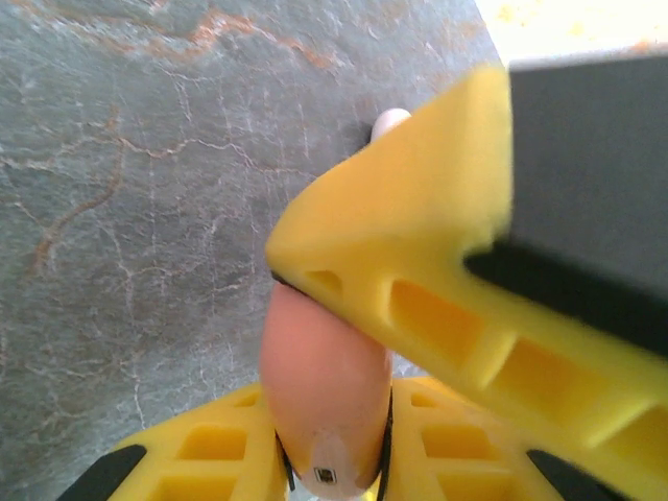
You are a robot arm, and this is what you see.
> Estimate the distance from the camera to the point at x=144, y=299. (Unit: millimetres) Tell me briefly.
105mm from the camera.
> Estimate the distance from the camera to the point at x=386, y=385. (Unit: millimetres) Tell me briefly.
62mm from the camera.
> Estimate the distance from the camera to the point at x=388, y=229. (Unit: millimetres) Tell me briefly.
39mm from the camera.
